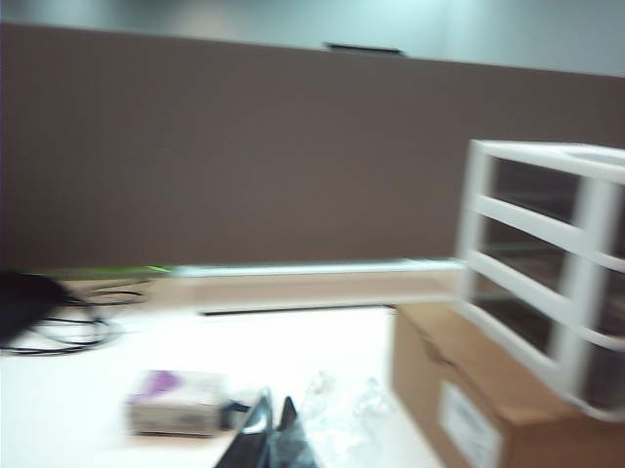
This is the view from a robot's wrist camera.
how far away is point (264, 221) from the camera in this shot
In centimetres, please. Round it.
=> 70 cm
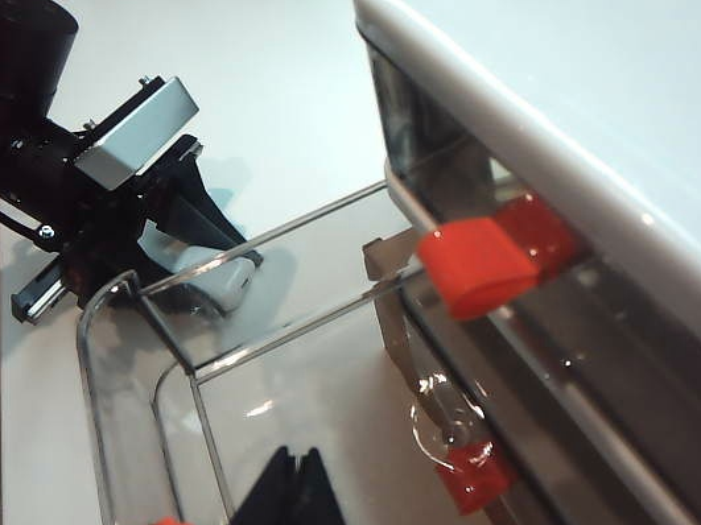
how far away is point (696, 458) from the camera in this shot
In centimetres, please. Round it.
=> 9 cm
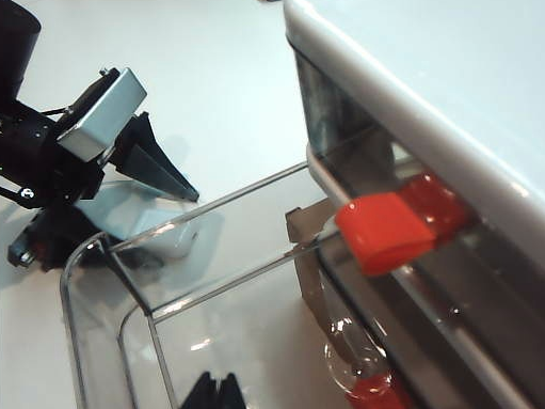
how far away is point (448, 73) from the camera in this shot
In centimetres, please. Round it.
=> 10 cm
